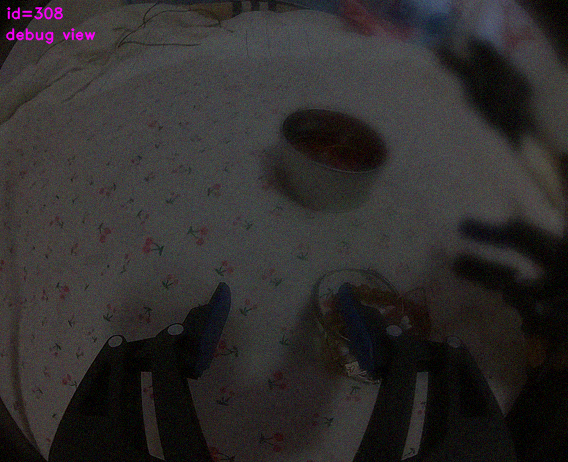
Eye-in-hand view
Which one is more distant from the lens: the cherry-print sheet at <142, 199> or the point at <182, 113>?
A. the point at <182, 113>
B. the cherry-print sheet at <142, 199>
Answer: A
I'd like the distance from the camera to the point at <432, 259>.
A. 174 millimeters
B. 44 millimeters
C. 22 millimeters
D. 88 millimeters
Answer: A
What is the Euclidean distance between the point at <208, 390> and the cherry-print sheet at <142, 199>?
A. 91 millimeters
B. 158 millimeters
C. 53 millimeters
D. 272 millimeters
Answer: B
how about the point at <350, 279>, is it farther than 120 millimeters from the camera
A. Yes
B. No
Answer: A
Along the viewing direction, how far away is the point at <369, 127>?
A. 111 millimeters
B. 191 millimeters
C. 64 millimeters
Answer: B
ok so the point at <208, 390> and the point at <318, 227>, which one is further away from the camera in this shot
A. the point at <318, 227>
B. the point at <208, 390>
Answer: A
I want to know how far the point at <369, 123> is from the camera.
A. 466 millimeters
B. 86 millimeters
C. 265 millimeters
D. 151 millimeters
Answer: C
